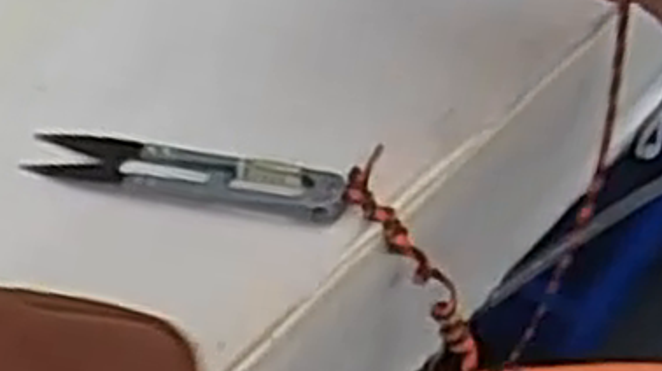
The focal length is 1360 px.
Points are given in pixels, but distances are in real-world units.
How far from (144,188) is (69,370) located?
0.541 ft

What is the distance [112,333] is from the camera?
28.9cm

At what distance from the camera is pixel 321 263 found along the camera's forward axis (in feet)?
1.41

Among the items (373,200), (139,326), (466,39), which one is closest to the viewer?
(139,326)

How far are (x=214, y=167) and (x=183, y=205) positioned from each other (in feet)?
0.05

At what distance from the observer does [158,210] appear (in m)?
0.43

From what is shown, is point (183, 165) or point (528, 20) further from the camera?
point (528, 20)

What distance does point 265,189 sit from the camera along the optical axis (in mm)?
433

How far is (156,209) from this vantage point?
434 millimetres

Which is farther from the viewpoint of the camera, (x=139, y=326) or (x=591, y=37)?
(x=591, y=37)

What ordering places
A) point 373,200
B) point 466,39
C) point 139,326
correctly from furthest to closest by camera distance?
point 466,39, point 373,200, point 139,326

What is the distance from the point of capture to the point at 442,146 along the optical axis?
456mm

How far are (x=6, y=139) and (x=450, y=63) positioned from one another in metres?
0.15

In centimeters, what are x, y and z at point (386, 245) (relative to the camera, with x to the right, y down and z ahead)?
(1.7, 1.9, 42.8)

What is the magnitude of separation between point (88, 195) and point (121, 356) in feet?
0.54

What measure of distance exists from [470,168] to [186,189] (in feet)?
0.32

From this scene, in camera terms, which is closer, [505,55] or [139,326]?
[139,326]

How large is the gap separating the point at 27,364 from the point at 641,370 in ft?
1.45

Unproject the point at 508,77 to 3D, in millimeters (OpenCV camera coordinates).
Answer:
(62, -38, 475)

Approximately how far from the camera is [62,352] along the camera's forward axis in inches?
10.99

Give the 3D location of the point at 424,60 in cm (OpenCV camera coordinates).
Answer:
(3.3, -4.4, 47.5)

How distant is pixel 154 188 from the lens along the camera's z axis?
43.5 centimetres

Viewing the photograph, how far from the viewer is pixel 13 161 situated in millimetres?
447
